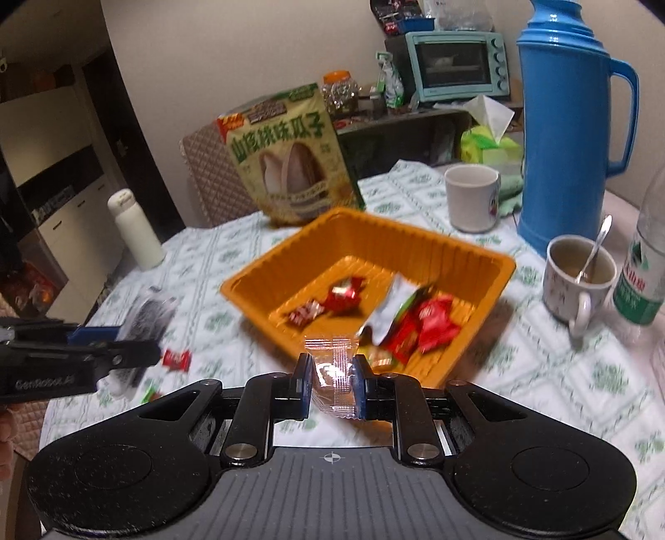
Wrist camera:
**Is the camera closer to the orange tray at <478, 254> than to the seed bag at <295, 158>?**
Yes

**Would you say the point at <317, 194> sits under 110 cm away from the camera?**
Yes

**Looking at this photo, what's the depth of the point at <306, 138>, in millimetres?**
I'd say 444 mm.

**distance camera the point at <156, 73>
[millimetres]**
Around 984 mm.

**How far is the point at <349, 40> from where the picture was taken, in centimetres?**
Estimated at 104.5 cm.

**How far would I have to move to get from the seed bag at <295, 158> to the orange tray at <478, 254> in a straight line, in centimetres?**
Estimated: 32.1 cm.

